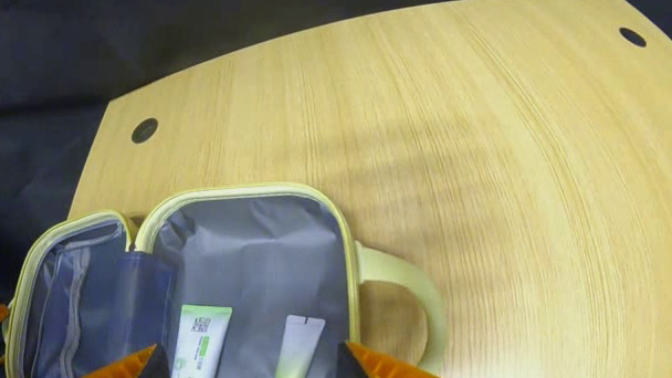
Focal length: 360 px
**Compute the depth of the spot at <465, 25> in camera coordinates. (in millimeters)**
I'd estimate 479 mm.

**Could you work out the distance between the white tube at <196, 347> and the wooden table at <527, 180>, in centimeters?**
My estimate is 38.8 cm.

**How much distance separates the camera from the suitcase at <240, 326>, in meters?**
I'd say 0.307 m.

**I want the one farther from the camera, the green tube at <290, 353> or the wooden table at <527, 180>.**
The wooden table, it's more distant.

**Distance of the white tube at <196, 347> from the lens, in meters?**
It's about 0.287 m away.

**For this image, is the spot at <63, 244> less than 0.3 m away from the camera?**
No.

